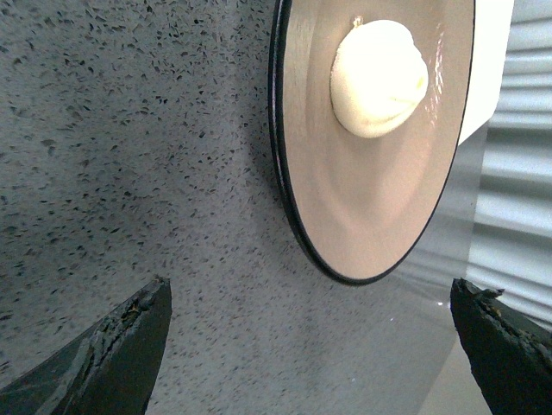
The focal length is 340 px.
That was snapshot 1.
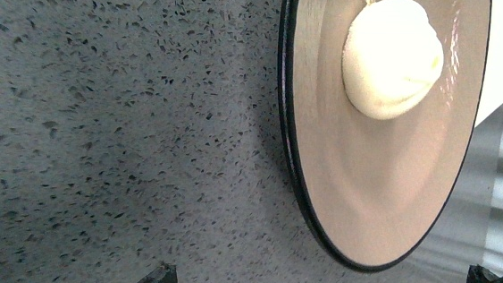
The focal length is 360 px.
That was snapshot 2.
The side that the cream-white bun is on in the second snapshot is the right.
